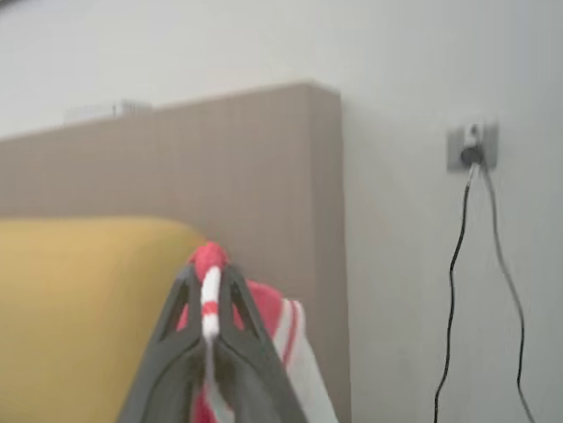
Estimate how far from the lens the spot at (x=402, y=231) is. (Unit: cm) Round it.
99
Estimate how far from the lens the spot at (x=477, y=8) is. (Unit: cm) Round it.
89
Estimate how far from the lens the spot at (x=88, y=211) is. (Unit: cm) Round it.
96
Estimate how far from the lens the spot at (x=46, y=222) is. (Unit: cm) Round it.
78
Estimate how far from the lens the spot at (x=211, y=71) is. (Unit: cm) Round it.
110
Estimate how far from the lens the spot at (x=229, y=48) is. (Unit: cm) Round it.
108
